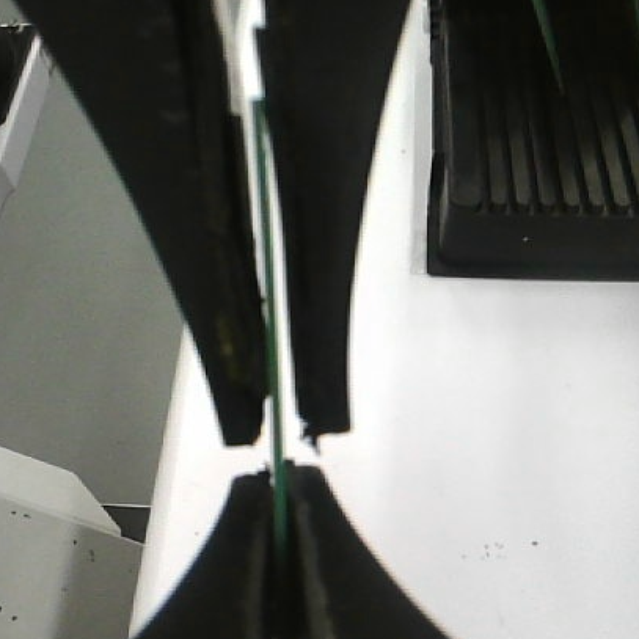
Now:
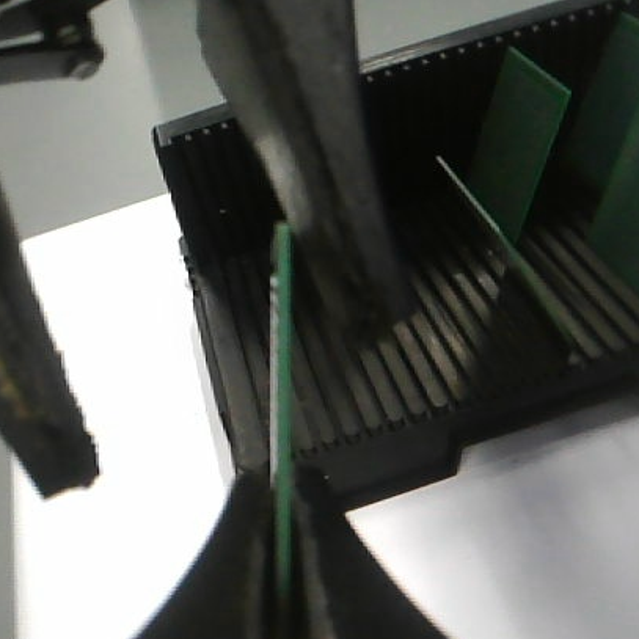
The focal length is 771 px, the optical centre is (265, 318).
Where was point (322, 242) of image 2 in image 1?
moved
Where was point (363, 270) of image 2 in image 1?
moved
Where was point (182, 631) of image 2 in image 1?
on the gripper
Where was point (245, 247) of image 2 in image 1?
[502, 4]
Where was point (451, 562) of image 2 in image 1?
[617, 353]
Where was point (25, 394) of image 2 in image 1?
moved
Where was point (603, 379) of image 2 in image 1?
out of view
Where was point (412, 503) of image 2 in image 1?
[595, 292]
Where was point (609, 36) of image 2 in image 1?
out of view
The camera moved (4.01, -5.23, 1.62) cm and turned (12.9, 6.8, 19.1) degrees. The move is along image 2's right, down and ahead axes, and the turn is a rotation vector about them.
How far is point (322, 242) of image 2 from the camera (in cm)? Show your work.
In image 1: it moved, so can't triangulate
Estimated depth ≈ 11.5 cm
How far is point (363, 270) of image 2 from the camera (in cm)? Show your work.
In image 1: it moved, so can't triangulate
Estimated depth ≈ 11.4 cm
